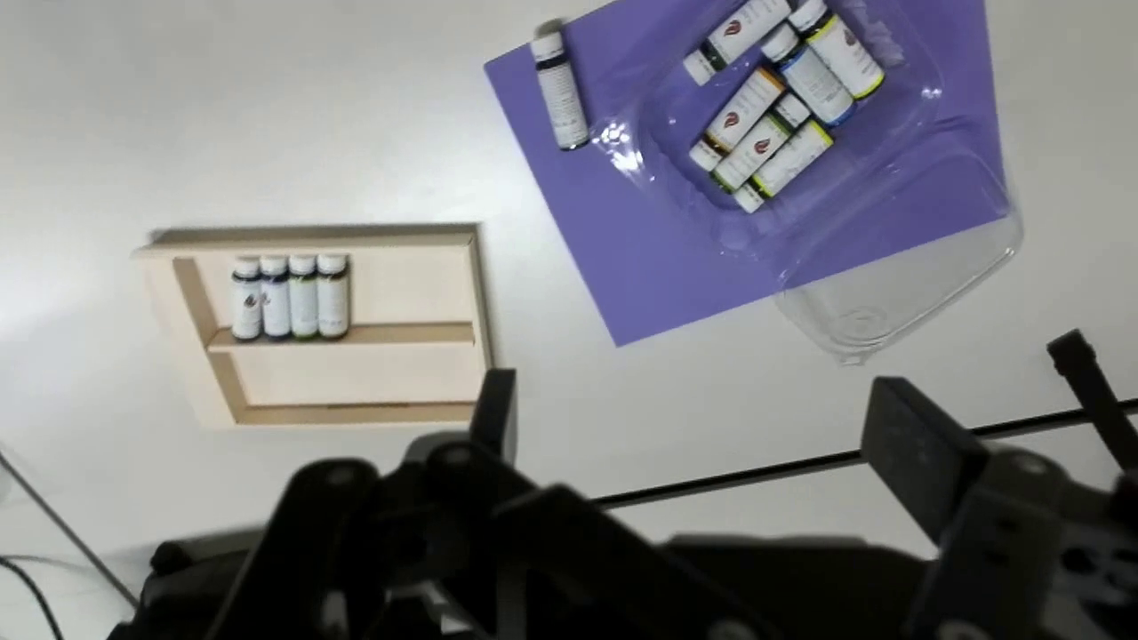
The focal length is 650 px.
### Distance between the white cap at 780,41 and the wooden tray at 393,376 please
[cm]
They're about 42.7 cm apart.

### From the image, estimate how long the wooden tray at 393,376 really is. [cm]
Probably 28.3 cm.

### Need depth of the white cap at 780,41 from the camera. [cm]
It's about 43.3 cm away.

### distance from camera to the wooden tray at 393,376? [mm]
613 mm, roughly.

